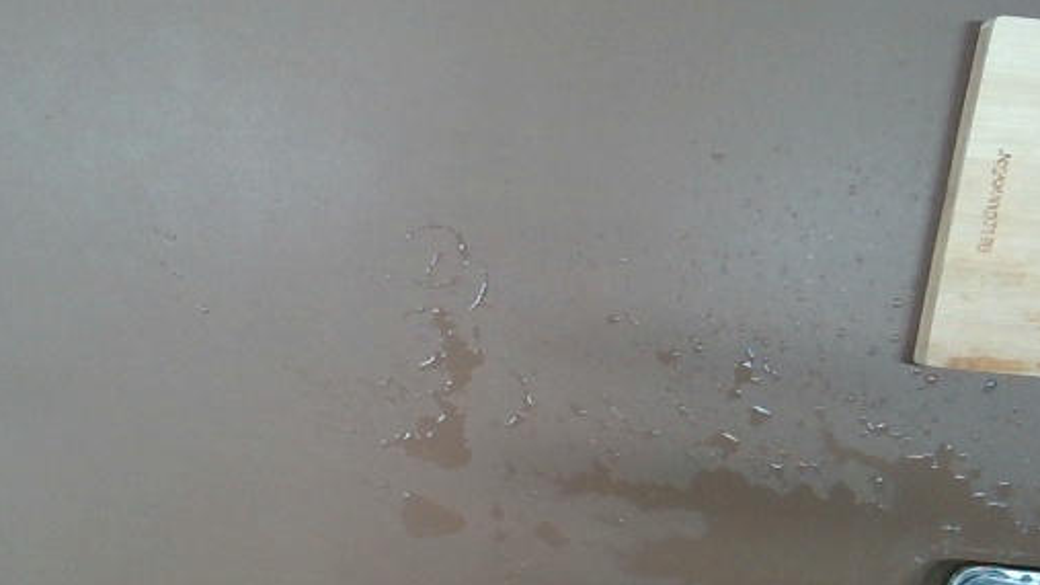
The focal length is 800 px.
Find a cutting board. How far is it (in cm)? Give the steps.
Location: (1010, 290)
Opposite edges: (1004, 373), (1034, 21)
Size in the image = √((1034 − 1004)² + (373 − 21)²) = 353 px
Real size ≈ 24.0 cm
Depth = focal length × real size / size in the image = 800 × 24.0 / 353 = 54.4 cm
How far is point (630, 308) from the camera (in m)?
0.578
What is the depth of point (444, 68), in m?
0.548
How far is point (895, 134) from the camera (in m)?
0.556
